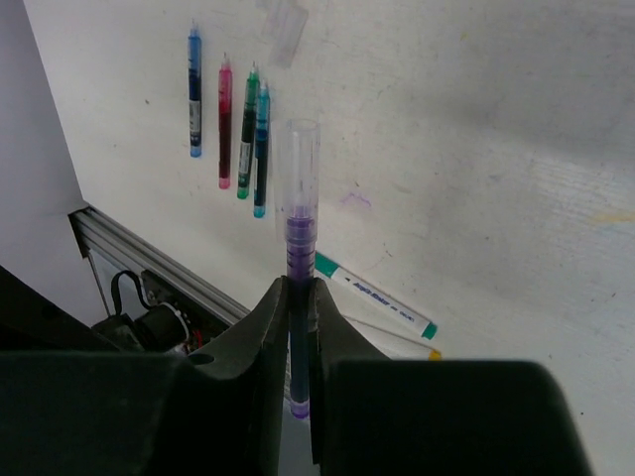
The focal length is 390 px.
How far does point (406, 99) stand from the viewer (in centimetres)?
23.6

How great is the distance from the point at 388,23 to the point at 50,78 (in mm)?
538

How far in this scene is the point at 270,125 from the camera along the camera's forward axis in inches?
12.36

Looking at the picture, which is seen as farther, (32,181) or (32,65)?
(32,181)

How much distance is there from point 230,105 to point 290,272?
238 mm

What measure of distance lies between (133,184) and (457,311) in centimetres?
43.7

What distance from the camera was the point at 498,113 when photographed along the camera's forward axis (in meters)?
0.208

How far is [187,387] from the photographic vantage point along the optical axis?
0.043 m

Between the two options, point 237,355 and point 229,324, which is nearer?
point 237,355

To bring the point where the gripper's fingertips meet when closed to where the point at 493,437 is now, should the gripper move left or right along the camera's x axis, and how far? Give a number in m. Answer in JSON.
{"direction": "right", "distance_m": 0.020}

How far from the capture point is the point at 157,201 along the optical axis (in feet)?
1.609

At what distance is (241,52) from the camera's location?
30.1 centimetres

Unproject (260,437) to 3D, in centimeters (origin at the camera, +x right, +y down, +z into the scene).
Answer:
(-1.2, 4.1, 8.1)

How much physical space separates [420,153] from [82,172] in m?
0.566

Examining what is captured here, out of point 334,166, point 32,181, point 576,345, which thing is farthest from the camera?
point 32,181

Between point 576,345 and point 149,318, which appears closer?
point 576,345

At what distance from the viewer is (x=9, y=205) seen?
620 mm

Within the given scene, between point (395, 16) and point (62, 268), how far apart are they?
29.56 inches

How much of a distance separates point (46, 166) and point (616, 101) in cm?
75.2

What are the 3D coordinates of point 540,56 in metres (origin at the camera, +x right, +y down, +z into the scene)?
(0.108, -0.091, 0.186)

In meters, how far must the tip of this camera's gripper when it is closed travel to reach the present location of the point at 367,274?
0.172

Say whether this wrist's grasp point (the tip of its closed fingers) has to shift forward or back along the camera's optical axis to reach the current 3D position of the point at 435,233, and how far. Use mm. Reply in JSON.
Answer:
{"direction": "forward", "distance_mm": 112}

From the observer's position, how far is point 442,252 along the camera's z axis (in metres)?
0.264

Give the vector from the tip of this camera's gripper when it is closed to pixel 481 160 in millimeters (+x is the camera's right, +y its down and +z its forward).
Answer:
(101, -65, 74)

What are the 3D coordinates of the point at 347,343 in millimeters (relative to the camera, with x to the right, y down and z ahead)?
(7, 22, 86)

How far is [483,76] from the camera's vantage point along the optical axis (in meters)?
0.205

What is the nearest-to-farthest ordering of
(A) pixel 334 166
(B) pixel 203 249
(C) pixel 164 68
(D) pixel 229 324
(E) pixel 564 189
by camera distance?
(E) pixel 564 189, (A) pixel 334 166, (C) pixel 164 68, (B) pixel 203 249, (D) pixel 229 324
